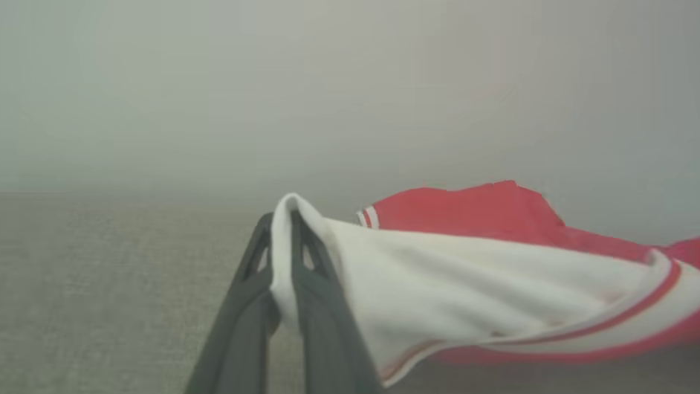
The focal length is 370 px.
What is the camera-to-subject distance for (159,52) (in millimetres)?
359

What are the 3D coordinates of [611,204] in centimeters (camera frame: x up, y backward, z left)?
(-1.1, -54.8, -36.4)

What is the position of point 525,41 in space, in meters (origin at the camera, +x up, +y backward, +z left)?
(0.164, -0.403, -0.183)

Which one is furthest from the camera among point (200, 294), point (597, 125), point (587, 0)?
point (597, 125)

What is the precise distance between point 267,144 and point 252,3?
0.15 metres

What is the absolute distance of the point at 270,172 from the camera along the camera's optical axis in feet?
1.48

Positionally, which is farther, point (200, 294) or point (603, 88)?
point (603, 88)

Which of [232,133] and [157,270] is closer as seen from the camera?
[157,270]

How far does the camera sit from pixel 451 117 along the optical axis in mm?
441

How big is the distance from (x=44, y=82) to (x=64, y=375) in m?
0.36

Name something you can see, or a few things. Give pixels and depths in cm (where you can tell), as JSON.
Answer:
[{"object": "pale wall", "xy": [274, 52], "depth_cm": 37.4}, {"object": "white cloth", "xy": [482, 290]}]

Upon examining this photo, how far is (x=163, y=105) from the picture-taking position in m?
0.39

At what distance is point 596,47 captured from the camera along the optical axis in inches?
16.38

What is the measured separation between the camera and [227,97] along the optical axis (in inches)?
15.48

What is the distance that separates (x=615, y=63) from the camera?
1.411ft

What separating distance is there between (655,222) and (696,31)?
0.28m

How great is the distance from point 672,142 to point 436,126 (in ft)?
1.03

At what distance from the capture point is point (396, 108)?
426 millimetres
